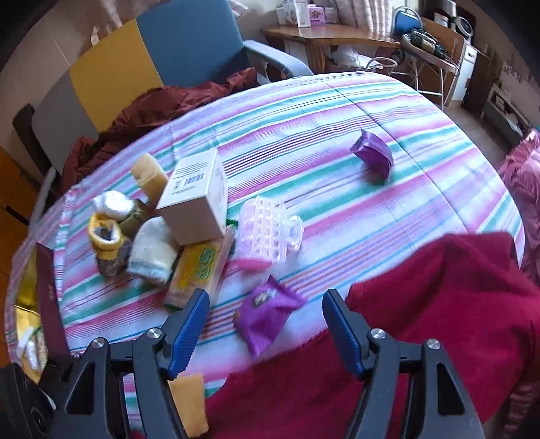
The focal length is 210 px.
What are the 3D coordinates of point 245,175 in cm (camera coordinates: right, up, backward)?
(-2.6, 7.7, -25.9)

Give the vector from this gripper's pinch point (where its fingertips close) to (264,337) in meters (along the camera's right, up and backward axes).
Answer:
(-0.001, -0.040, -0.013)

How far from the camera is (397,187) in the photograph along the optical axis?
8.48 inches

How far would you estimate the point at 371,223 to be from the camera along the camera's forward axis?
0.203 metres

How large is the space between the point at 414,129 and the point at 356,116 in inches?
4.30

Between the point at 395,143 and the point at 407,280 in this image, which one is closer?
the point at 407,280

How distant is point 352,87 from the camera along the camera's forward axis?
1.064 feet

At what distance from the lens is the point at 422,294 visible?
144 mm

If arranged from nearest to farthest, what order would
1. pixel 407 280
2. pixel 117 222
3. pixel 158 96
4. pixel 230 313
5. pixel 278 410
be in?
pixel 278 410 → pixel 407 280 → pixel 230 313 → pixel 117 222 → pixel 158 96

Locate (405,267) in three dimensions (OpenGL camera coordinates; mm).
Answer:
(132, -30, -162)

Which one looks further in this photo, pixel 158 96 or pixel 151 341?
pixel 158 96

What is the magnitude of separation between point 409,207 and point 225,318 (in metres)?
0.239

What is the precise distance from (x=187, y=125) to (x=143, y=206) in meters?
0.198

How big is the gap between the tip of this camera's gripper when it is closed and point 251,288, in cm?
7.0

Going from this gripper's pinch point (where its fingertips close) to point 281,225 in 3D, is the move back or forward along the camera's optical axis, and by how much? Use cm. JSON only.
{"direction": "forward", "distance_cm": 5.9}

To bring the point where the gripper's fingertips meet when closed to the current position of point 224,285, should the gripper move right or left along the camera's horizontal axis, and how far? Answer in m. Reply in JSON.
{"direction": "left", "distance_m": 0.042}

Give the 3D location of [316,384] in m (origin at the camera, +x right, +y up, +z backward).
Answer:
(0.043, -0.124, -0.137)

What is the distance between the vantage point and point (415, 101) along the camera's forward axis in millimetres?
289

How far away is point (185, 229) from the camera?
187 mm

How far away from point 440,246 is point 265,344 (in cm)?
19.8

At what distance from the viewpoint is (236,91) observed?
1.463 feet

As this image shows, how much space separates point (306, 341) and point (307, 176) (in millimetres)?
185

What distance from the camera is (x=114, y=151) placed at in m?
0.415

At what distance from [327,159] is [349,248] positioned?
0.405ft

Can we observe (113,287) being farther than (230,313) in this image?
Yes

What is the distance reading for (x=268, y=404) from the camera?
0.135m

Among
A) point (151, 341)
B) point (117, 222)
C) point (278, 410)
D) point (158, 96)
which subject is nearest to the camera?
point (151, 341)
